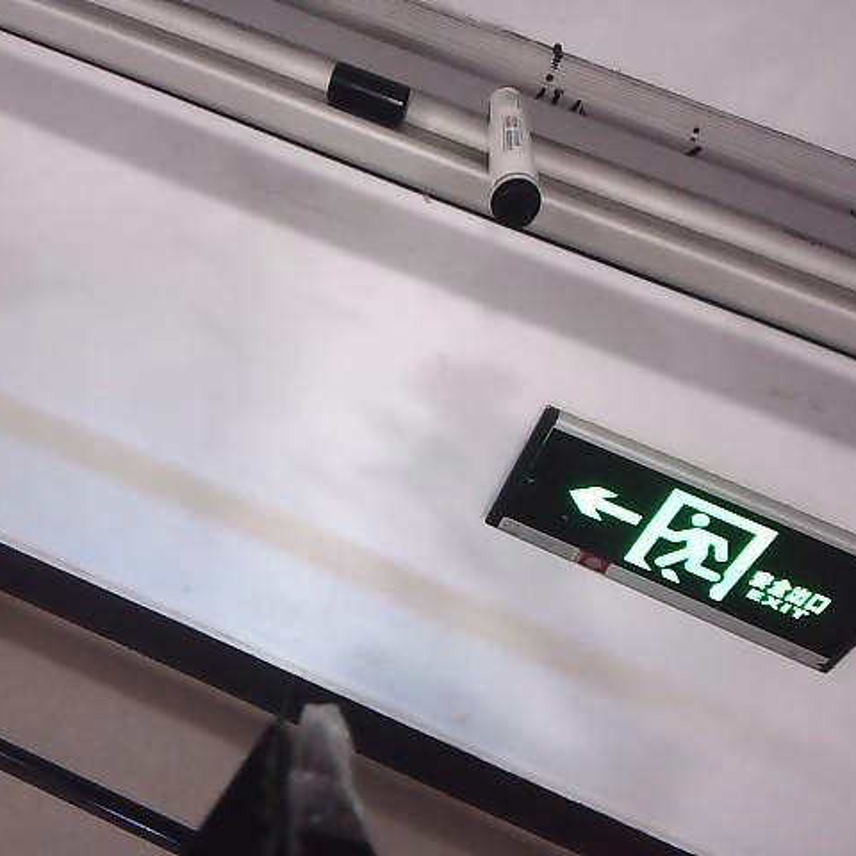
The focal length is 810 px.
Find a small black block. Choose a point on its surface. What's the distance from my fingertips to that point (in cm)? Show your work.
Where the fingertips would meet: pixel (285, 741), depth ≈ 9.6 cm
Small black block: pixel (370, 95), depth ≈ 33.4 cm
Forward = object depth - fingertip depth = 33.4 - 9.6 = 23.8 cm
Right of the fingertips ≈ 1.2 cm
Down from the fingertips ≈ -17.3 cm
Total distance = √(forward² + right² + down²) = √(23.8² + 1.2² + (-17.3)²) = 29.4 cm
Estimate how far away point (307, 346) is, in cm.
82.9
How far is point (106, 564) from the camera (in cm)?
114.8
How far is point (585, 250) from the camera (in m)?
0.298
